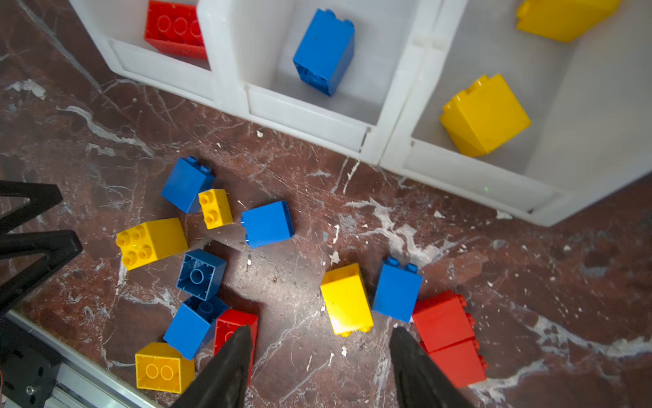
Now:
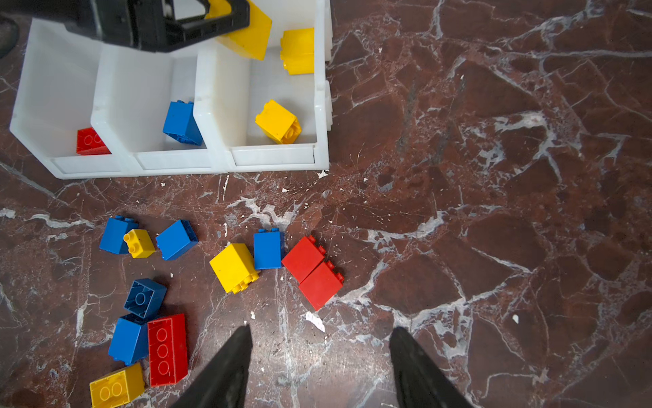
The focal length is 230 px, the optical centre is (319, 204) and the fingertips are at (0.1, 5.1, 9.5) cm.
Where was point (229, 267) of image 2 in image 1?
[347, 304]
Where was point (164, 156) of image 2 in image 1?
[291, 107]
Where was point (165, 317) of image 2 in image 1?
[237, 316]
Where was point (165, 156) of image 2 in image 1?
[292, 108]
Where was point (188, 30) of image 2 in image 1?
out of view
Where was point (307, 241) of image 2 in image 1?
[458, 304]
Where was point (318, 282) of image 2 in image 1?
[457, 362]
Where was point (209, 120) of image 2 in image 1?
[419, 90]
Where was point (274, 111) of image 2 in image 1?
[497, 98]
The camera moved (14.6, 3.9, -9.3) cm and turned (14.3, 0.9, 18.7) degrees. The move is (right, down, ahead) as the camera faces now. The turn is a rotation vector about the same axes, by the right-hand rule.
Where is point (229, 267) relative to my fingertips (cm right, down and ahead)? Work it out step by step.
Match in image 1: (347, 304)
Lens distortion: small
With the camera's turn undone = (347, 304) rotated by (-14.3, -0.9, -18.7) degrees = (393, 364)
Parallax in x = 393 - 229 = 164 px
Pixels from centre = 393 - 319 = 74 px
Depth = (focal length * move right - pixels from centre * move ahead) / parallax = (230 * 14.6 - 74 * (-9.3)) / 164 = (3358 - (-688.2)) / 164 = 4046.2 / 164 = 24.7 cm
Right of the camera ~ -9.6 cm
Down from the camera ~ 6.4 cm
Offset = (right, down, depth) - fingertips = (-9.6, 6.4, 24.7) - (0.1, 5.1, 9.5) = (-9.7, 1.3, 15.2) cm
Between the fingers? no
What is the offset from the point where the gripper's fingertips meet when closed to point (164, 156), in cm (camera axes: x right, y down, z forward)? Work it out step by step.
Match in image 1: (291, 107)
Lens distortion: small
With the camera's turn undone = (291, 107) rotated by (-14.3, -0.9, -18.7) degrees = (270, 182)
Parallax in x = 270 - 164 = 106 px
Pixels from centre = 270 - 319 = -49 px
Depth = (focal length * move right - pixels from centre * move ahead) / parallax = (230 * 14.6 - (-49) * (-9.3)) / 106 = (3358 - 455.7) / 106 = 2902.3 / 106 = 27.4 cm
Right of the camera ~ -18.5 cm
Down from the camera ~ -5.3 cm
Offset = (right, down, depth) - fingertips = (-18.5, -5.3, 27.4) - (0.1, 5.1, 9.5) = (-18.6, -10.4, 17.9) cm
Between the fingers? no
